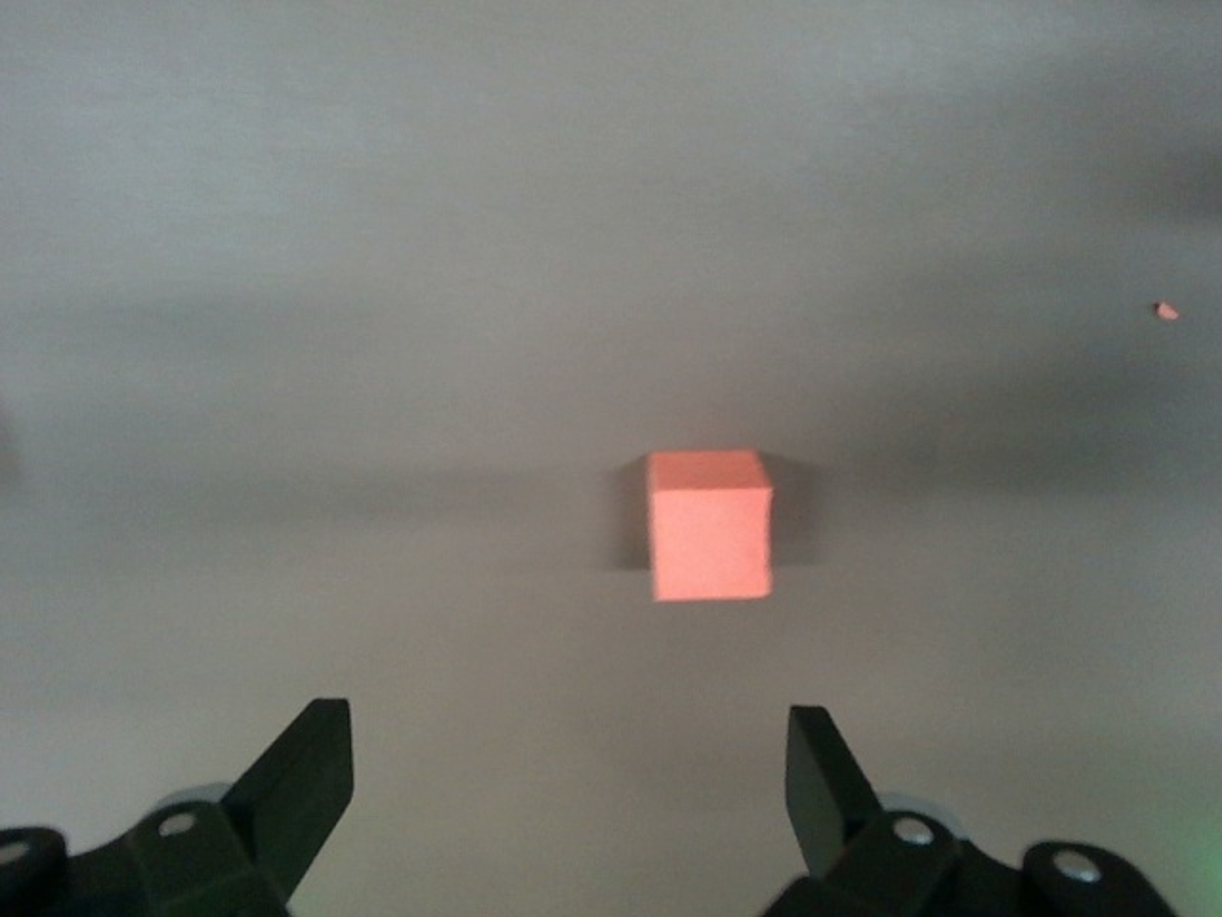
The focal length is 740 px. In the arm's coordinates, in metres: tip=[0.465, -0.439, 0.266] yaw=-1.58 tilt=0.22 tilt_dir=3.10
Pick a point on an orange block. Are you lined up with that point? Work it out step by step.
Orange block: at (711, 497)
Where the gripper would land: (601, 432)
Error right in the picture ≈ 0.055 m
Error up in the picture ≈ -0.019 m
Picture right, in the arm's axes = (cos(yaw), sin(yaw)) = (cos(-1.58), sin(-1.58)) = (-0.009, -1.000)
Picture up, in the arm's axes = (-sin(yaw), cos(yaw)) = (1.000, -0.009)
Move = error right × picture right + error up × picture up = 0.055 × (-0.009, -1.000) + (-0.019) × (1.000, -0.009) = (-0.019, -0.055) m
Goal = tip + move = (0.465, -0.439) + (-0.019, -0.055) = (0.446, -0.494) m
Length of the move = √((-0.019)² + (-0.055)²) = 0.058 m
Lined up (within 0.02 m)? 0.058 ≥ 0.02, so no
